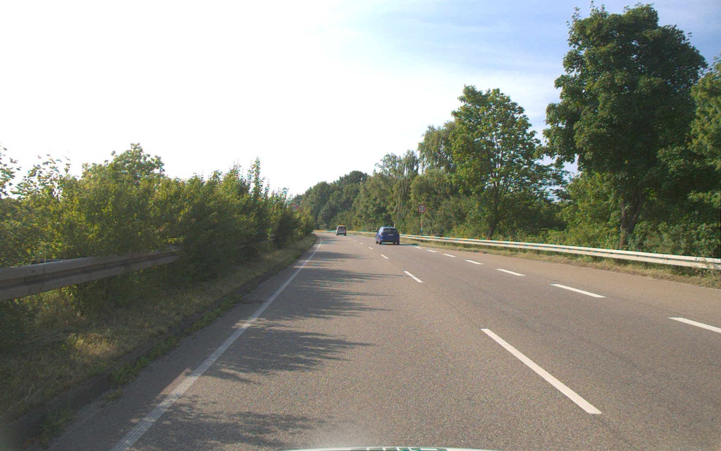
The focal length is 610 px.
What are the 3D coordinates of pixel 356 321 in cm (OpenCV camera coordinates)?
(-16, 154, 990)

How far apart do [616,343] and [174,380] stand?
5.78 metres

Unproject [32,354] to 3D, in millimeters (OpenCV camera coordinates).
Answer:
(-3161, 1197, 5736)

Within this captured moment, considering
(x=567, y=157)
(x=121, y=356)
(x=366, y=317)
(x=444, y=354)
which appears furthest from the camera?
(x=567, y=157)

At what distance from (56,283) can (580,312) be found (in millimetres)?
8803

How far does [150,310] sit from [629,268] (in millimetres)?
18059

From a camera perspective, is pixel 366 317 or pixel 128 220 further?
pixel 366 317

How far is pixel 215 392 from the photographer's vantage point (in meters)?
5.67

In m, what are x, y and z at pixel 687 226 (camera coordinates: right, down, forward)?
(12.56, 0.16, 23.70)

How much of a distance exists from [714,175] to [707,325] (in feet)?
50.6

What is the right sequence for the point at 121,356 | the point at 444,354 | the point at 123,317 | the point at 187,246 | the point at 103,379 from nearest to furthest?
the point at 103,379 < the point at 121,356 < the point at 444,354 < the point at 123,317 < the point at 187,246

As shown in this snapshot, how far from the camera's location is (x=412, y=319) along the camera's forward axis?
10054 mm

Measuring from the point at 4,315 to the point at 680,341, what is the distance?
27.3ft

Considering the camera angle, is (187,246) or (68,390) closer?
(68,390)

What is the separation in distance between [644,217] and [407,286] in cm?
1573

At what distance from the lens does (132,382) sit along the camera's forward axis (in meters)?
5.96

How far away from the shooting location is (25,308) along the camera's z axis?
596 cm

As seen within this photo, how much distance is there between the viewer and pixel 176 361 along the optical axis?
22.7 ft

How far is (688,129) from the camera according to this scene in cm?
2353

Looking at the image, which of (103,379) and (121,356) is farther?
(121,356)

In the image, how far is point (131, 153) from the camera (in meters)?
68.3

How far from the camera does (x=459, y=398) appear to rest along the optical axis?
5507 mm

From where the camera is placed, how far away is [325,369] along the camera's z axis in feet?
21.7
